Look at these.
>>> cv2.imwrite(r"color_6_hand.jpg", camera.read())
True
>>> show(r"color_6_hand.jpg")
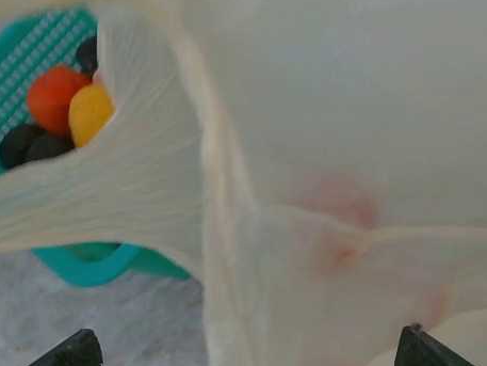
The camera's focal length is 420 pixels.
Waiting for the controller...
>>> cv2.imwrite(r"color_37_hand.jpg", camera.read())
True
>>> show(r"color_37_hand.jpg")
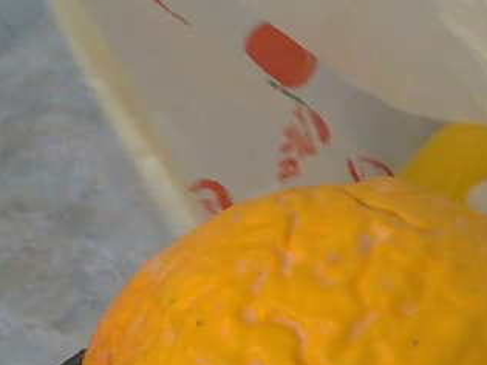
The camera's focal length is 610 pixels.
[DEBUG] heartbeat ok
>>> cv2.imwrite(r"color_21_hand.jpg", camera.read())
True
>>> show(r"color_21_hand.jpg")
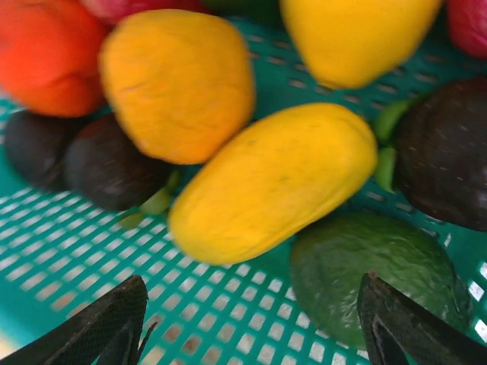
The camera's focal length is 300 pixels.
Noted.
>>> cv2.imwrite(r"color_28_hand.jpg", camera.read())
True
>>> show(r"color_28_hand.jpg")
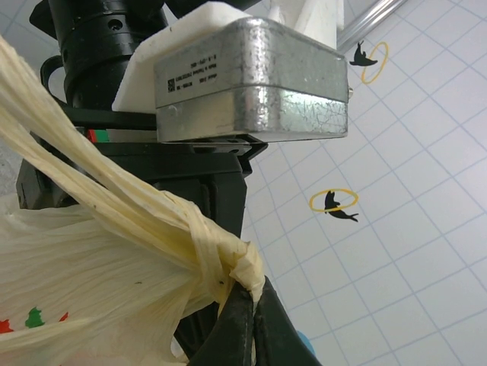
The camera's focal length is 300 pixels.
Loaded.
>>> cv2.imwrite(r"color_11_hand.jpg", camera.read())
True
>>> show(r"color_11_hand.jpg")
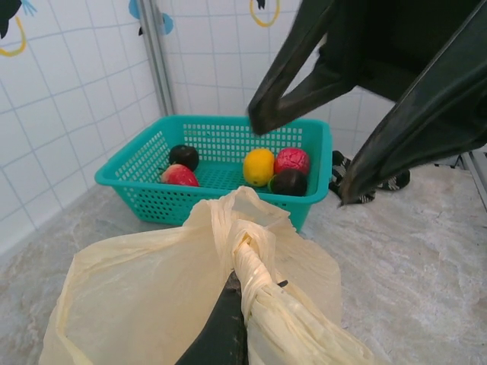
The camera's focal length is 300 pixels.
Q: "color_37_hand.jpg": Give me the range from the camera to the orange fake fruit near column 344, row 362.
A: 6.4 cm
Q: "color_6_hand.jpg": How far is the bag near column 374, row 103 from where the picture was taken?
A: 26.3 cm
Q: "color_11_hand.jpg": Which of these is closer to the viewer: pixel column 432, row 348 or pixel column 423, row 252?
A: Pixel column 432, row 348
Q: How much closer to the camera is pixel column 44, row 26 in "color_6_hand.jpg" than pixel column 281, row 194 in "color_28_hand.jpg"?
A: 27.2 cm
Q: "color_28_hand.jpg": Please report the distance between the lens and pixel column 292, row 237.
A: 68.1 cm
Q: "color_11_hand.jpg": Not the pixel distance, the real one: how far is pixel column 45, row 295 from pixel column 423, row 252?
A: 53.6 cm
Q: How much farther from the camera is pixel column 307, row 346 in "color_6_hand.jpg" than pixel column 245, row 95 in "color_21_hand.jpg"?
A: 6.8 cm
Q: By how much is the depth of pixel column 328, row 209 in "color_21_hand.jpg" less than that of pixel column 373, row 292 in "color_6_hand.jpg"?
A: 9.8 cm
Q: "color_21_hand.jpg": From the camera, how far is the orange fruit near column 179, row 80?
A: 12.0 cm
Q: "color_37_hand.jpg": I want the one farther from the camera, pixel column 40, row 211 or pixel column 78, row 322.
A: Pixel column 40, row 211
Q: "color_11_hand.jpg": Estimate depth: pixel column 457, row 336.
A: 32.5 cm
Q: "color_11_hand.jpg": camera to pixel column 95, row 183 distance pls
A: 66.9 cm
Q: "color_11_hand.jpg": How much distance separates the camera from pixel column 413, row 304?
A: 35.9 cm
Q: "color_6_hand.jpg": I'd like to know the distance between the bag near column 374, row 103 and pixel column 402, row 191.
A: 5.8 cm
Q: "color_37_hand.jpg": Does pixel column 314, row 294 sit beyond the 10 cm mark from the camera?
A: No
